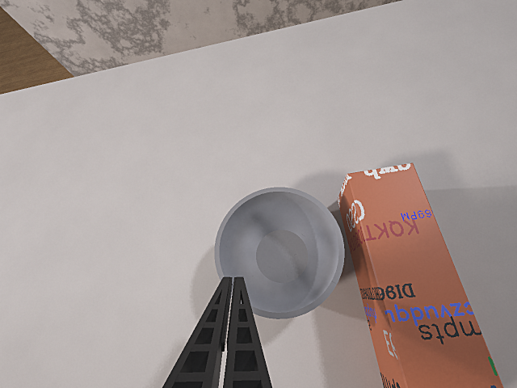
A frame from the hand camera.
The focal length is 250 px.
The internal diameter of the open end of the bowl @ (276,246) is 7.5 cm.
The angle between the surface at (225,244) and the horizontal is 81°.
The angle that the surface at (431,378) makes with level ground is 0°.
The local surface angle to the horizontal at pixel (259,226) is 49°.
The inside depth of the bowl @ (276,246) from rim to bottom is 3.8 cm.
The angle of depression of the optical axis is 66°.
